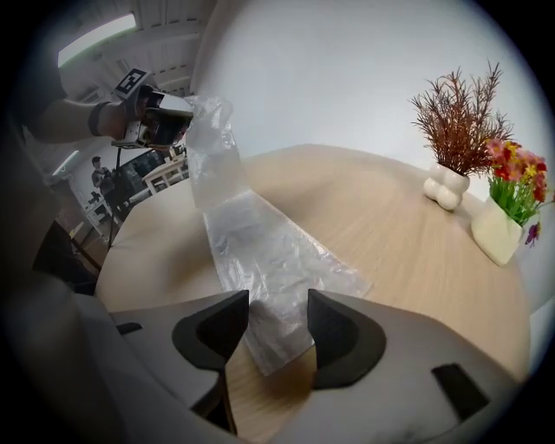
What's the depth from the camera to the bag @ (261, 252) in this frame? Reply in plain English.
The bag @ (261, 252) sits about 6 in away.

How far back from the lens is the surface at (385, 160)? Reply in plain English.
17 in.

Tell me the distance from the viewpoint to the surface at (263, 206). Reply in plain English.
Roughly 9 in from the viewpoint.

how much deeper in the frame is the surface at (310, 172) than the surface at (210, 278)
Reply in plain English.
Approximately 9 in.

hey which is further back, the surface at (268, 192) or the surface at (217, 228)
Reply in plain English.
The surface at (268, 192), it's more distant.

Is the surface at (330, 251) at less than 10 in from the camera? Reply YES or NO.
YES

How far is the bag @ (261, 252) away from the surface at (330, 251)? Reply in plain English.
Close to 3 in.

